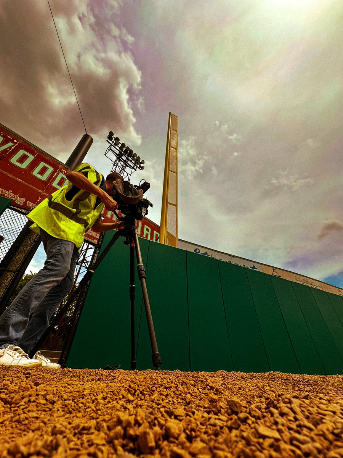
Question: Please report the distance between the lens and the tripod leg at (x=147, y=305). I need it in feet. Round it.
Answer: about 6 ft

